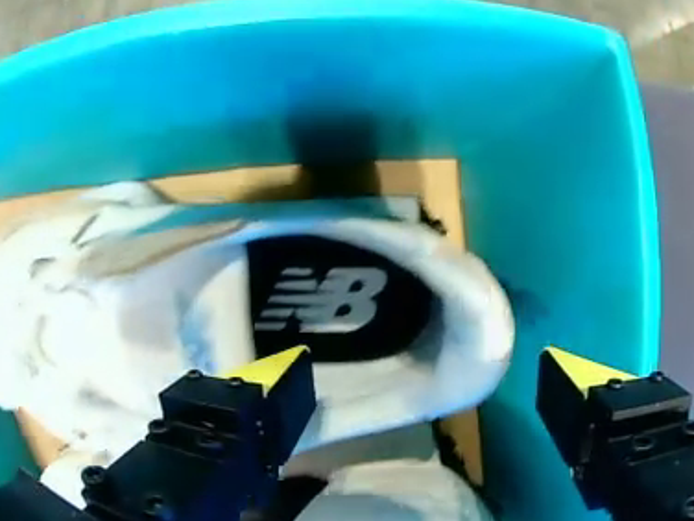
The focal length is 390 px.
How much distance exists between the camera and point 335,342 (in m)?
0.175

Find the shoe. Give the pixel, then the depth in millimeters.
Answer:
(347,300), 171 millimeters

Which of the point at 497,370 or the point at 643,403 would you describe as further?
the point at 497,370

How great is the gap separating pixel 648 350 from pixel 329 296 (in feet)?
0.417

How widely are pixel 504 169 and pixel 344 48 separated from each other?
10.4cm

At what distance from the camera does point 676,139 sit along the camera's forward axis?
0.798ft

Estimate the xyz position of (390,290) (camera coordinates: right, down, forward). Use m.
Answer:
(0.019, 0.013, 0.169)

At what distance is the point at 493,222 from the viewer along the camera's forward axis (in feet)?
0.593

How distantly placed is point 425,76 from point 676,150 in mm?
305

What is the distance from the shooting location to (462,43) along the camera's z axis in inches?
3.35

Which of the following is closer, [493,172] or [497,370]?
[497,370]

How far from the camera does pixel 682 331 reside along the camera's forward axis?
0.264 metres

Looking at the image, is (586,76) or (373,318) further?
(373,318)

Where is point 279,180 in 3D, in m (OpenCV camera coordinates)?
(-0.037, -0.042, 0.205)

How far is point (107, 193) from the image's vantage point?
7.59 inches

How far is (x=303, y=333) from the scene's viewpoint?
0.175 meters

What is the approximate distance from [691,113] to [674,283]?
0.170m

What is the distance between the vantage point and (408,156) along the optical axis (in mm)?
203

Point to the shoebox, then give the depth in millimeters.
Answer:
(550, 145), 121 millimeters
